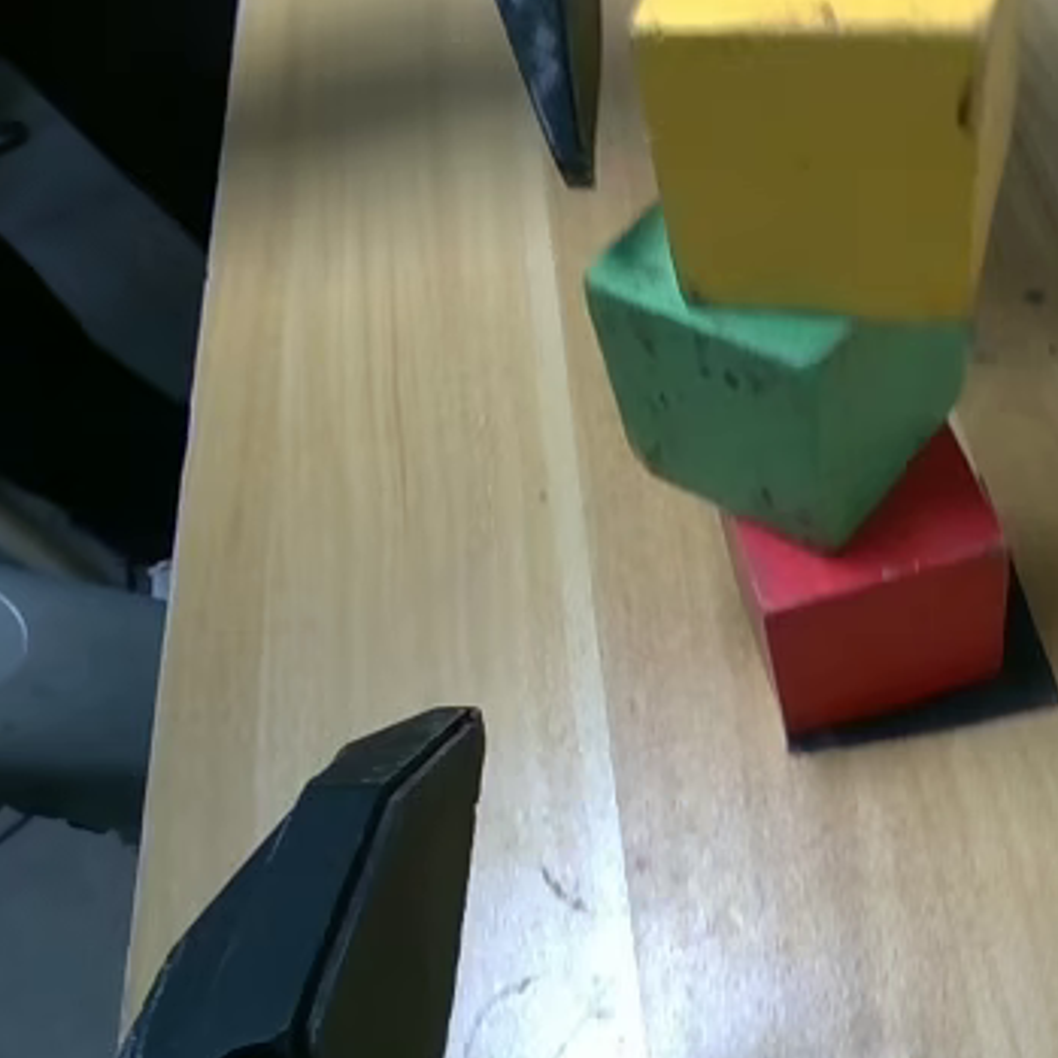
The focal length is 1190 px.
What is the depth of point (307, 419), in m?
0.270
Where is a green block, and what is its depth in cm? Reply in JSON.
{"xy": [774, 386], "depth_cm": 14.7}
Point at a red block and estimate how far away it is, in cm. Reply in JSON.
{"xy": [874, 586], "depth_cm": 17.3}
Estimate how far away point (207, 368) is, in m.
0.287
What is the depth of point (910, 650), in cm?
19.0
